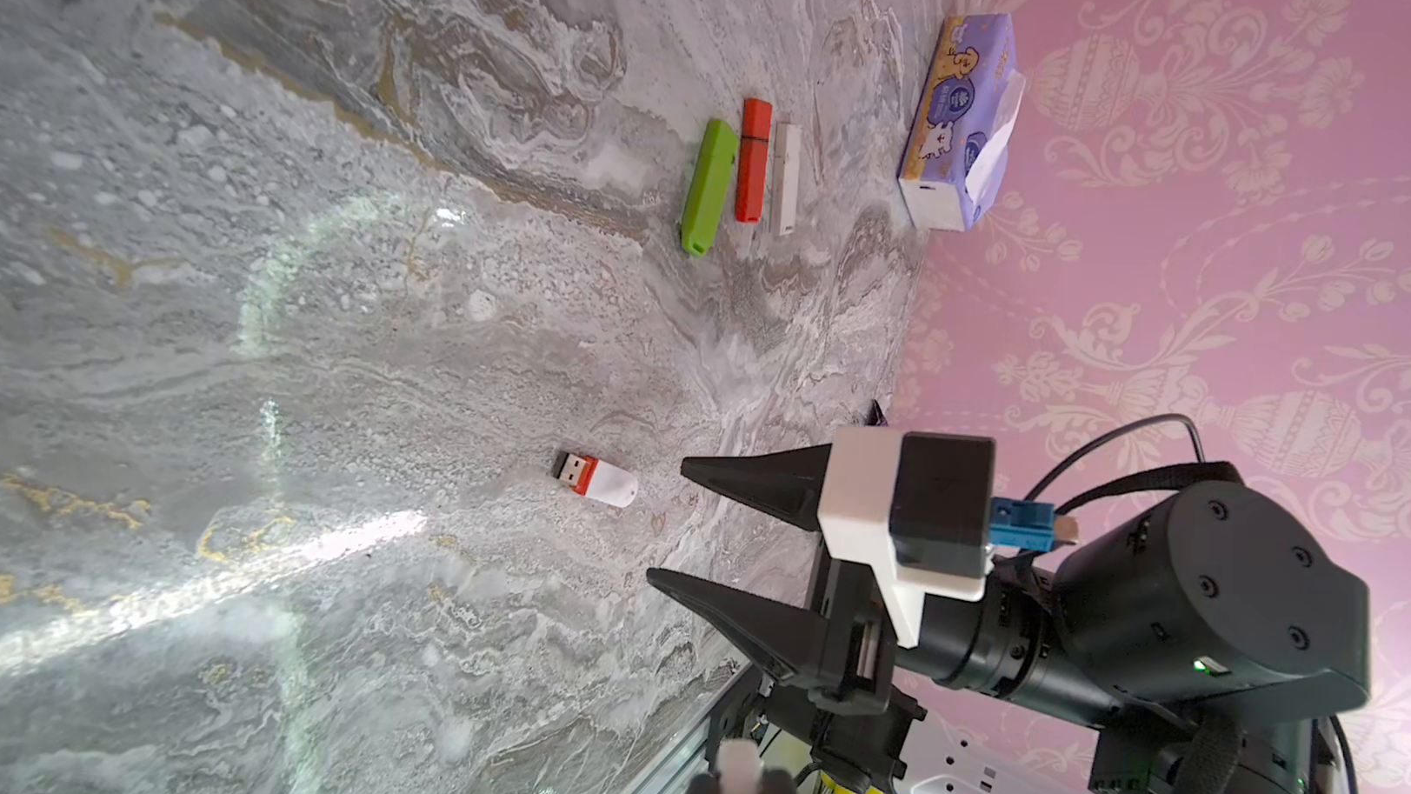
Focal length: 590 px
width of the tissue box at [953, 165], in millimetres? It measures about 80 millimetres.
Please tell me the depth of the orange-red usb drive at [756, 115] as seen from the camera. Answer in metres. 0.300 metres, roughly.
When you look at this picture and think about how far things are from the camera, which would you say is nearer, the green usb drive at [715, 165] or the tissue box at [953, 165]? Pretty sure it's the green usb drive.
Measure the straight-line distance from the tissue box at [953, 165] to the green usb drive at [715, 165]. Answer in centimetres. That's roughly 29.6 centimetres.
